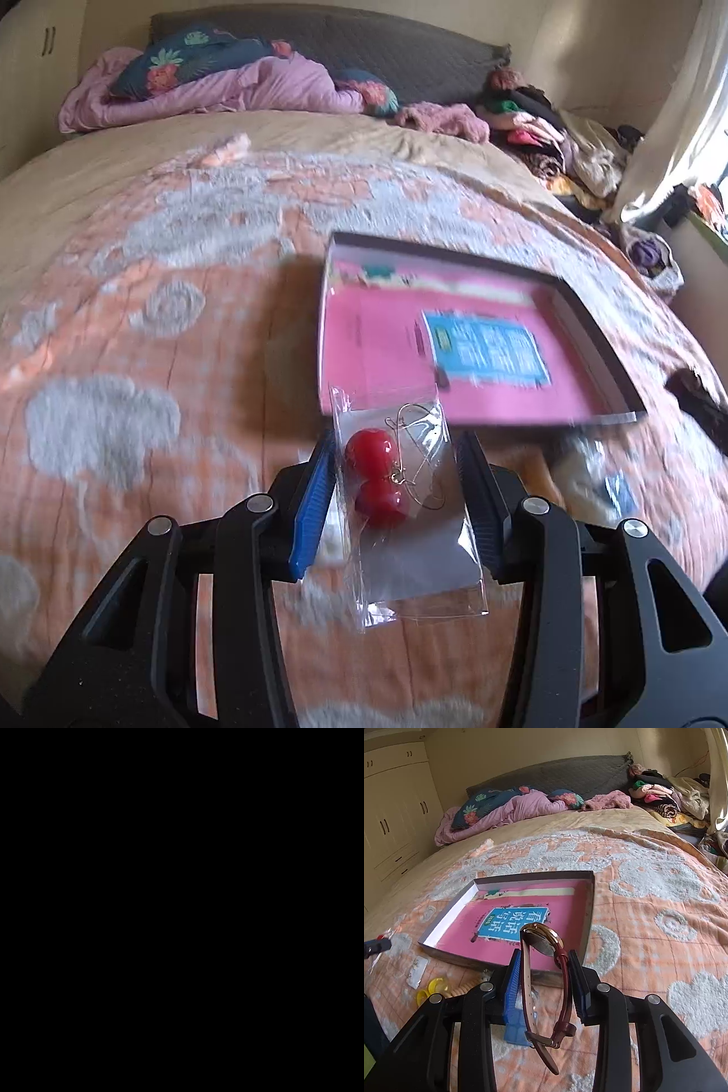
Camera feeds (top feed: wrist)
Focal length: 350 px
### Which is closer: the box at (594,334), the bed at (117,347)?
bed

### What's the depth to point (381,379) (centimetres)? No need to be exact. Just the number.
27

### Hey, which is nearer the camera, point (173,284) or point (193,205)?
point (173,284)

